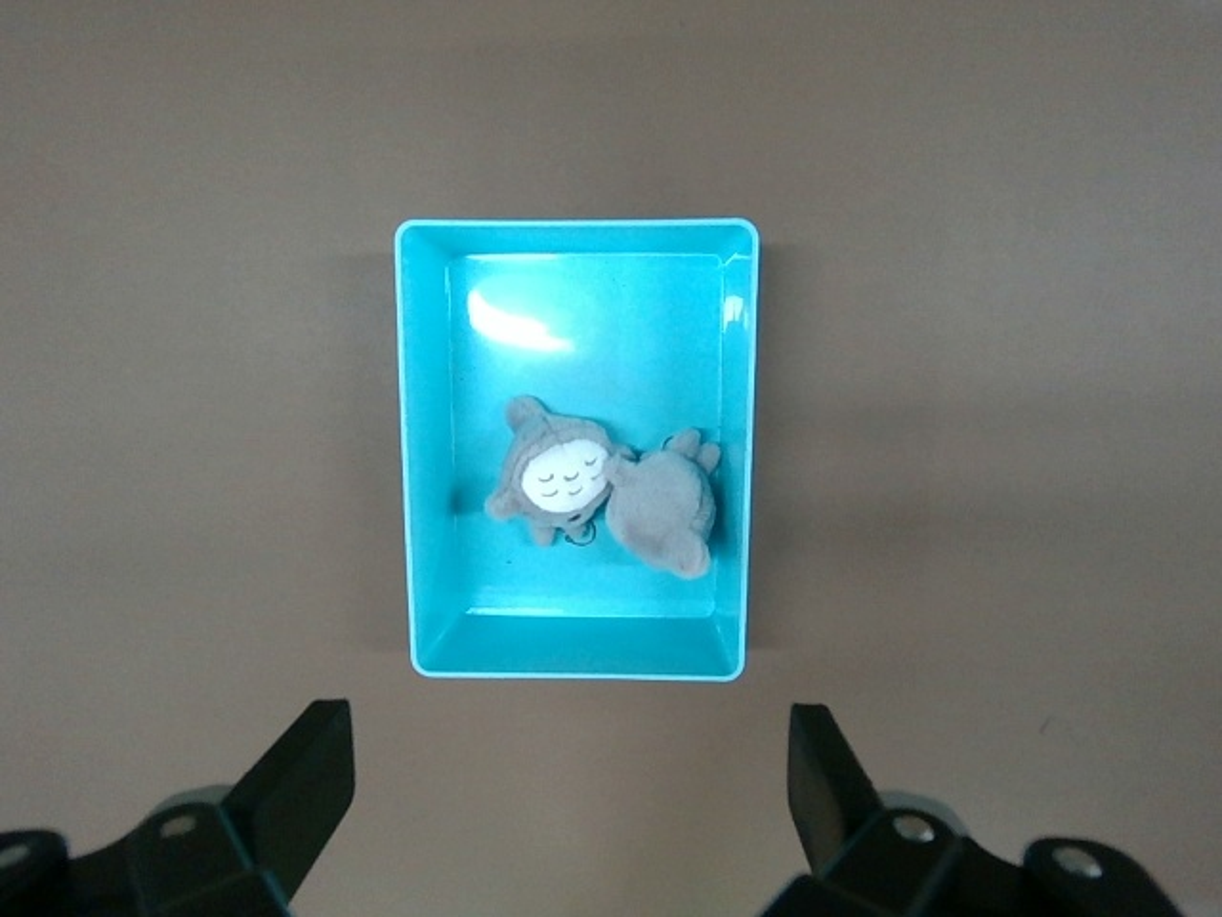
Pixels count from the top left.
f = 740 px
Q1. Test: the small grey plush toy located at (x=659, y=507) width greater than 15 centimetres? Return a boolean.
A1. false

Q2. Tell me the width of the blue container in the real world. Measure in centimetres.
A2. Somewhere near 24.5 centimetres.

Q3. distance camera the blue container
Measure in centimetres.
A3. Roughly 59.3 centimetres.

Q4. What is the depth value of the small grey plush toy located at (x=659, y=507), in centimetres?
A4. Maybe 54.3 centimetres.

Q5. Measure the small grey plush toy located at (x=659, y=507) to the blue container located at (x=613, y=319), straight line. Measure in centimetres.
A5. 15.9 centimetres

